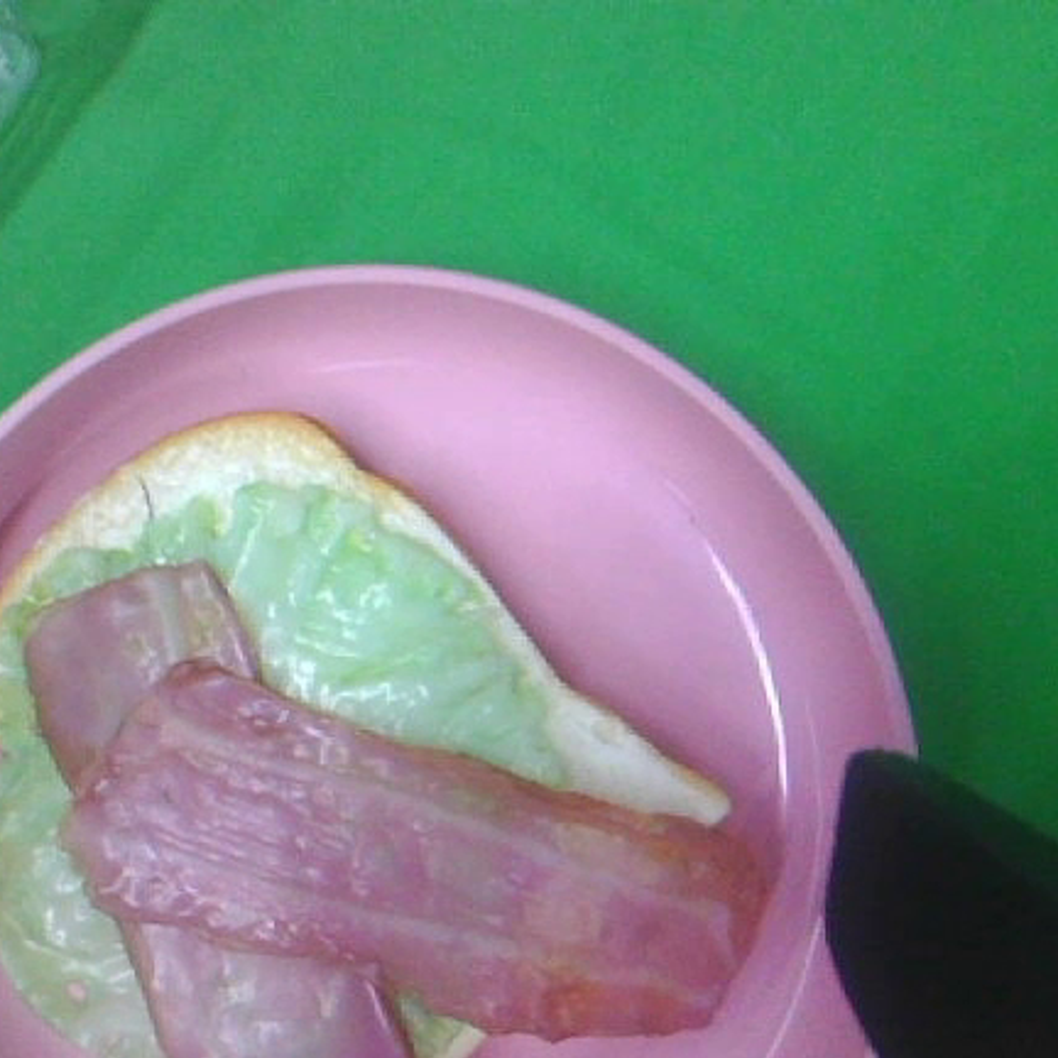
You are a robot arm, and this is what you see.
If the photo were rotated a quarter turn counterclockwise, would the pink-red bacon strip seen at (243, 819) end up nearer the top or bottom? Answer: Bottom
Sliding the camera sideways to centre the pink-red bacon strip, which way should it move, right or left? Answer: Left
